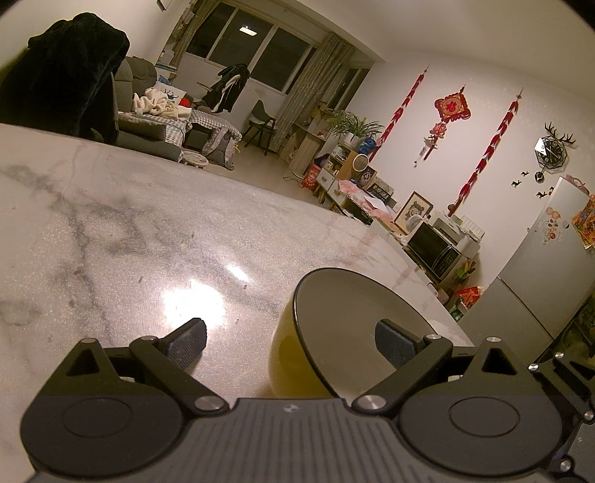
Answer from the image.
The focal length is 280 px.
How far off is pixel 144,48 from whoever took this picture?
1.98 m
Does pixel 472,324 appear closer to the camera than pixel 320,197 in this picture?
yes
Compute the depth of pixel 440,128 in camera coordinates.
2.33 m
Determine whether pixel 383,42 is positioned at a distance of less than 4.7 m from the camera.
yes
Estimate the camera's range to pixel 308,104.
4.34 m
